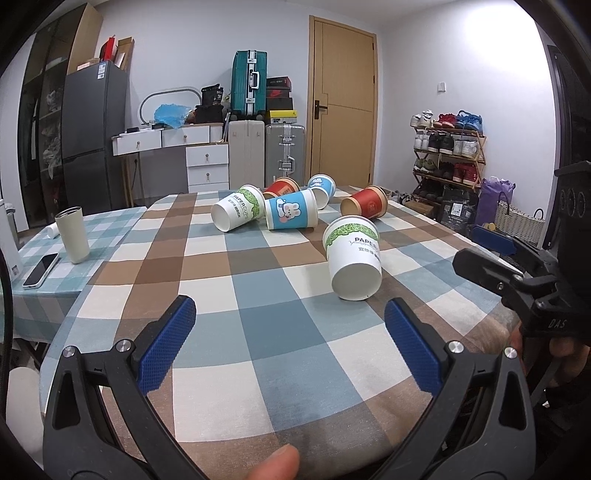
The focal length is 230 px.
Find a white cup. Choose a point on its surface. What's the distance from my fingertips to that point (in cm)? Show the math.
Where the fingertips would meet: pixel (289, 291), depth ≈ 13.1 cm
White cup: pixel (351, 239), depth ≈ 23.7 cm
Forward = object depth − fingertip depth = 23.7 − 13.1 = 10.6 cm
Right of the fingertips ≈ 6.6 cm
Down from the fingertips ≈ -2.7 cm
Distance = √(forward² + right² + down²) = √(10.6² + 6.6² + (-2.7)²) = 12.8 cm
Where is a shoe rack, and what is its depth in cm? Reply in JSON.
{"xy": [479, 160], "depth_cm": 120.1}
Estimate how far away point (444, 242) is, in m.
0.377
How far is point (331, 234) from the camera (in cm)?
26.7
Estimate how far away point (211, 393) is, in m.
0.124
